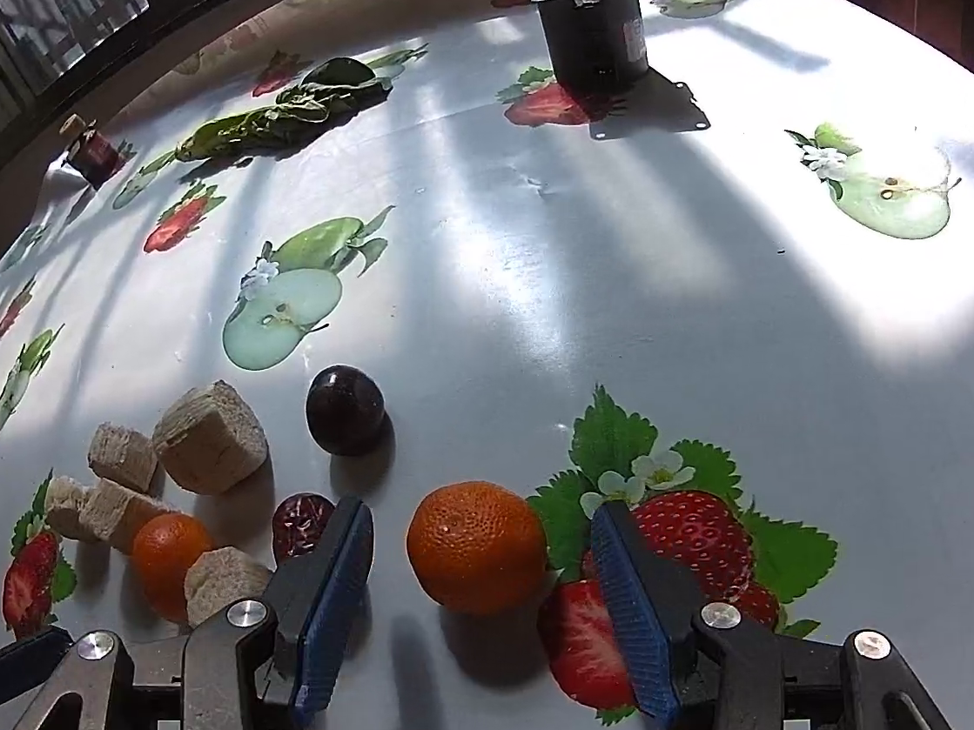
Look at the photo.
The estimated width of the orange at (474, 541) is 30 millimeters.
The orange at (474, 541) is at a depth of 109 millimeters.
